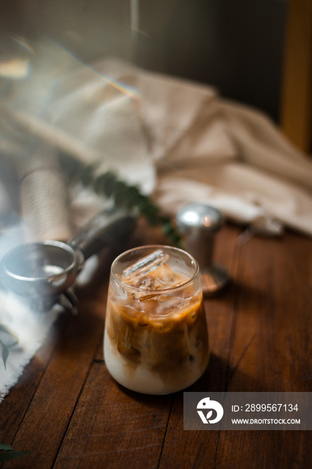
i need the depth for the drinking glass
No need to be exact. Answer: ~480 mm.
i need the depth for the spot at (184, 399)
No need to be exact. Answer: ~504 mm.
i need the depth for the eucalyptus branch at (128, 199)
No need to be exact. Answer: ~678 mm.
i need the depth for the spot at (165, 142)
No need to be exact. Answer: ~819 mm.
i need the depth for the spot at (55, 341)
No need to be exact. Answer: ~561 mm.
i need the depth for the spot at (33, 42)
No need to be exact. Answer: ~815 mm.
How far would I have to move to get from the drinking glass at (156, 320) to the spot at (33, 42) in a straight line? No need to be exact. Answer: ~478 mm.
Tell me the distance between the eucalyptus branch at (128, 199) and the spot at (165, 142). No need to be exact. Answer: ~166 mm.
